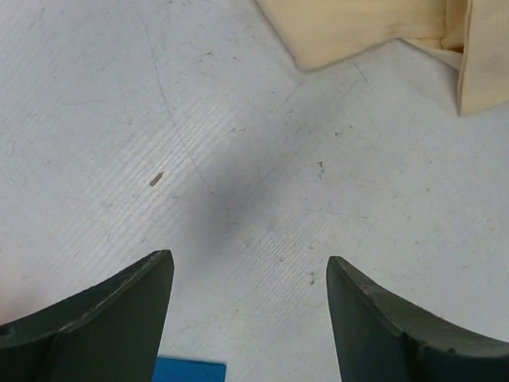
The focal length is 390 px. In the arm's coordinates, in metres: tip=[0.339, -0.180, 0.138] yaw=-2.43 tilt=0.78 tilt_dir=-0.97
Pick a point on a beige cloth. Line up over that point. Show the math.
Beige cloth: at (506, 30)
Spot straight below the gripper: (237, 224)
Offset right in the image ≈ 0.176 m
Offset up in the image ≈ 0.129 m
Image right, in the arm's axes = (cos(yaw), sin(yaw)) = (cos(-2.43), sin(-2.43)) = (-0.757, -0.653)
Image up, in the arm's axes = (-sin(yaw), cos(yaw)) = (0.653, -0.757)
Move = offset right · image right + offset up · image up = 0.176 · (-0.757, -0.653) + 0.129 · (0.653, -0.757) = (-0.049, -0.213) m
Goal = tip + move = (0.339, -0.180) + (-0.049, -0.213) = (0.290, -0.393) m
Length of the move = √((-0.049)² + (-0.213)²) = 0.219 m
Lined up already (within 0.02 m)? 0.219 ≥ 0.02, so no
